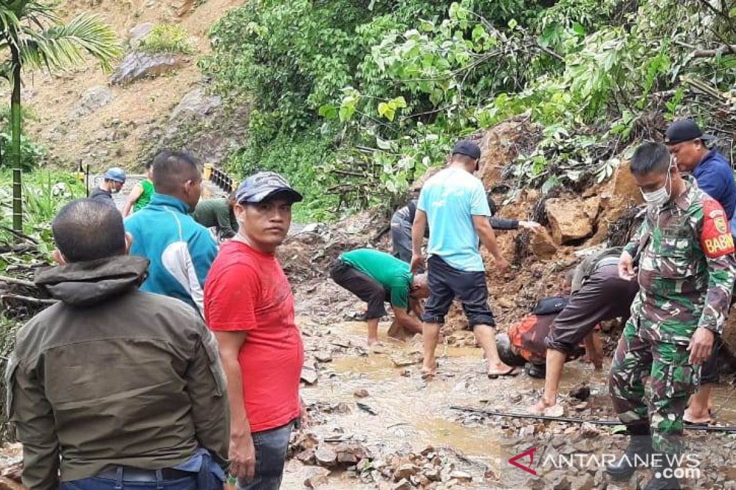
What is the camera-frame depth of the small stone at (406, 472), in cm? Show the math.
Edges: (393, 474), (420, 469)
Actual size across the view: about 15.2 cm
Size in the image = sqrt((420 - 393)^2 + (474 - 469)^2) = 27 px
Focal length: about 770 px
Depth = focal length * actual size / size in the image = 770 * 15.2 / 27 = 433.5 cm
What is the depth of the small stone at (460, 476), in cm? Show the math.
Edges: (448, 475), (472, 479)
Actual size across the view: about 13.3 cm
Size in the image = sqrt((472 - 448)^2 + (479 - 475)^2) = 24 px
Depth = focal length * actual size / size in the image = 770 * 13.3 / 24 = 426.7 cm
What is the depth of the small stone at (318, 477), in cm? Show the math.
Edges: (303, 485), (330, 471)
Actual size across the view: about 17.2 cm
Size in the image = sqrt((330 - 303)^2 + (485 - 471)^2) = 30 px
Depth = focal length * actual size / size in the image = 770 * 17.2 / 30 = 441.5 cm
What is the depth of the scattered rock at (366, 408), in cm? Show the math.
Edges: (356, 402), (377, 414)
Actual size across the view: about 17.8 cm
Size in the image = sqrt((377 - 356)^2 + (414 - 402)^2) = 24 px
Depth = focal length * actual size / size in the image = 770 * 17.8 / 24 = 571.1 cm
